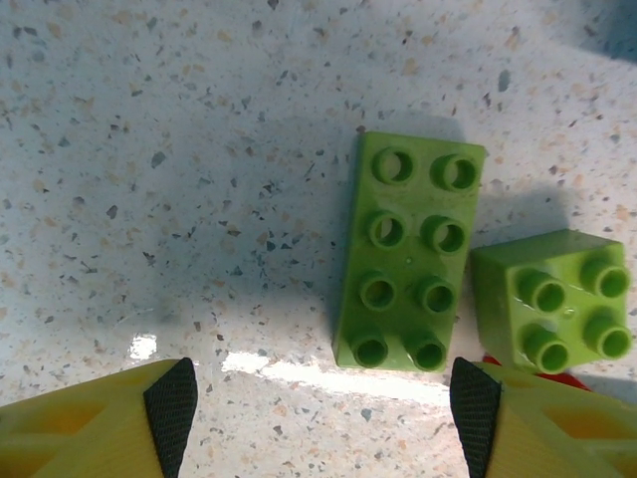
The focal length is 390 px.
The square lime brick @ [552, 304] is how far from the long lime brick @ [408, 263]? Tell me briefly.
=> Somewhere around 1.4 inches.
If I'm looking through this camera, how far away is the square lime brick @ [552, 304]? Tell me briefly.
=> The camera is 3.7 inches from the square lime brick @ [552, 304].
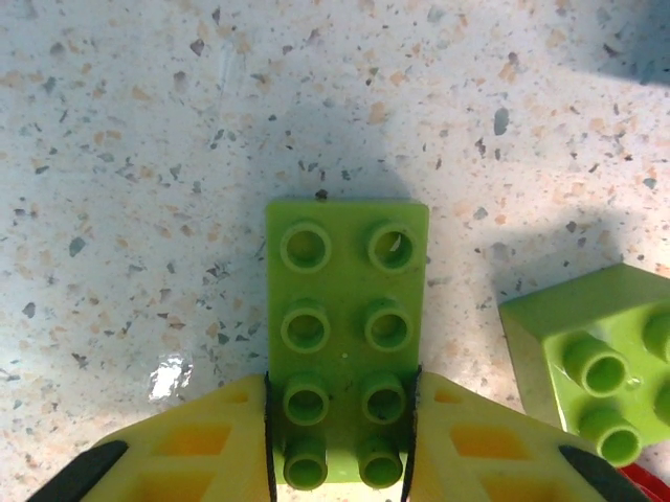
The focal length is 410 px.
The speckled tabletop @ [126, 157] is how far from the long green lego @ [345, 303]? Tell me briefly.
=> Somewhere around 2.1 inches.
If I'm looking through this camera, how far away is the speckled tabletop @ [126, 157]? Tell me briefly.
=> The camera is 3.3 inches from the speckled tabletop @ [126, 157].
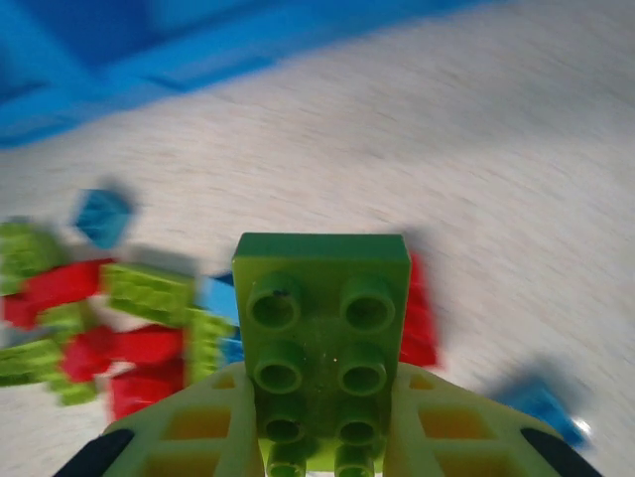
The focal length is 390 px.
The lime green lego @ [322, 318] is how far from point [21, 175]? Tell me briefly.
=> Somewhere around 14.2 inches.
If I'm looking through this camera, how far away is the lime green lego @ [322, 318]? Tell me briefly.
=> The camera is 2.9 inches from the lime green lego @ [322, 318].
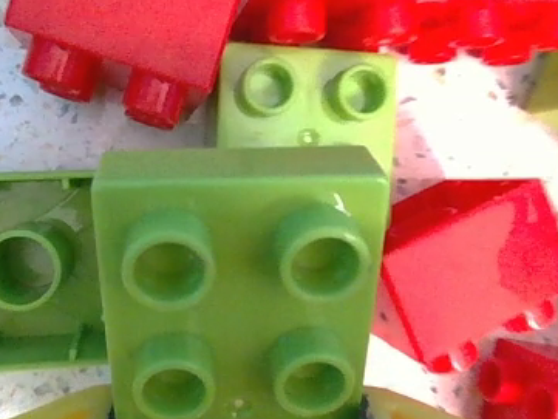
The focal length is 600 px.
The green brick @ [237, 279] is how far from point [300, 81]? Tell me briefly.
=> Somewhere around 1.8 inches.
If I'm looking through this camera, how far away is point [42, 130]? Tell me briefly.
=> The camera is 4.4 inches from point [42, 130].
